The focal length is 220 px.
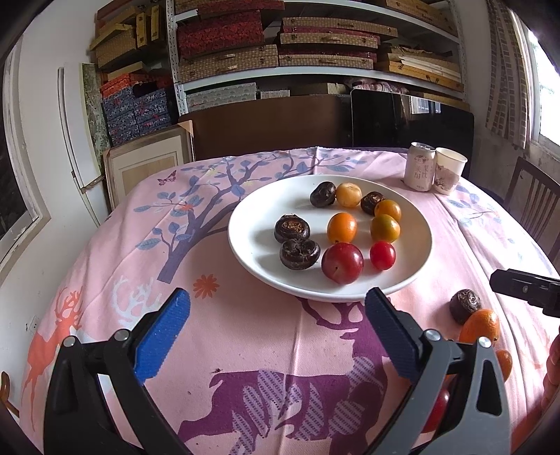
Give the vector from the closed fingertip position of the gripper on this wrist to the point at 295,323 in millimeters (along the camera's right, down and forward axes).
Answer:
(17, 49, 52)

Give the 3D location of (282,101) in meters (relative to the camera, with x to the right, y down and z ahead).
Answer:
(0.027, -0.670, 0.979)

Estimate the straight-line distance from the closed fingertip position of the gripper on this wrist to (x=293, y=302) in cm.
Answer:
8.0

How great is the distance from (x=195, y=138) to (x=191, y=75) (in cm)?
37.0

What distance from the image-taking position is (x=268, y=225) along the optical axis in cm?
29.2

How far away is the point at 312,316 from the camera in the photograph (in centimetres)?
18.6

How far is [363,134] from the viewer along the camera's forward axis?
3.234 ft

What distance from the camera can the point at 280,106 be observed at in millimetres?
991

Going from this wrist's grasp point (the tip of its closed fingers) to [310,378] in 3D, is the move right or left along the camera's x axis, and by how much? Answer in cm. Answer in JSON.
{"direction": "right", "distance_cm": 2.7}

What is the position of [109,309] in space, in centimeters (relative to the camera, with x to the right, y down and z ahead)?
(-20.0, 9.5, 18.7)

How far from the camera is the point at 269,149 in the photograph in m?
1.096

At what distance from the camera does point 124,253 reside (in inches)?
10.57

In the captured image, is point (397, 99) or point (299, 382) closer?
point (299, 382)

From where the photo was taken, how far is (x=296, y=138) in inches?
42.08

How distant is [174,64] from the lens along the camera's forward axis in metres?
0.805

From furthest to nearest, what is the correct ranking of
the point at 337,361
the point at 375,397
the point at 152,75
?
the point at 152,75 > the point at 337,361 > the point at 375,397

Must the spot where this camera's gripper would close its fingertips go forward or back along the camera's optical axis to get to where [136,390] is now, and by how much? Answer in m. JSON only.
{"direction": "back", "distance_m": 0.092}

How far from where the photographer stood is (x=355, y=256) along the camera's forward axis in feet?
0.608

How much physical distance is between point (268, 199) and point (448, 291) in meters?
0.277

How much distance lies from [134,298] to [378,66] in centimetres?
141.7

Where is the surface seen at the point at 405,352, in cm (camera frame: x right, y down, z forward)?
(4.9, 4.7, 6.2)

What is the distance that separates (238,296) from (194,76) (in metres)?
1.165

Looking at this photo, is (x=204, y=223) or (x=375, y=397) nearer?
(x=375, y=397)

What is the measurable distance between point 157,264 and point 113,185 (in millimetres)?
1208

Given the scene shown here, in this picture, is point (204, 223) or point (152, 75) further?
point (152, 75)

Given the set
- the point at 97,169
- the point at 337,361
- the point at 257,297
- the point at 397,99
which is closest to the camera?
the point at 337,361

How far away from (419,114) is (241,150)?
1041mm
